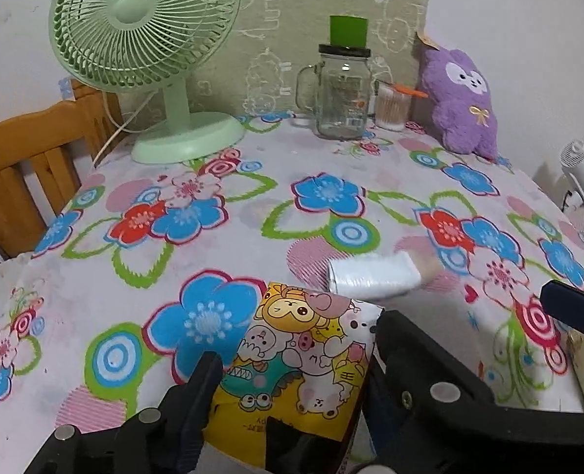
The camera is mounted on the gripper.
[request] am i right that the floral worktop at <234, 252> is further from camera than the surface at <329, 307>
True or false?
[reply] true
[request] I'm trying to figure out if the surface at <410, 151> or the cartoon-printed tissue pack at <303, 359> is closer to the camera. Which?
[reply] the cartoon-printed tissue pack at <303, 359>
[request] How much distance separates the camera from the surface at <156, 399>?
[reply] 14.0 cm
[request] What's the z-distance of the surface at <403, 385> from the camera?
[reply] 6.6 cm
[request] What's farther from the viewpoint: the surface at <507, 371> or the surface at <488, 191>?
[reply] the surface at <488, 191>
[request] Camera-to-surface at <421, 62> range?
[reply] 47.1 cm
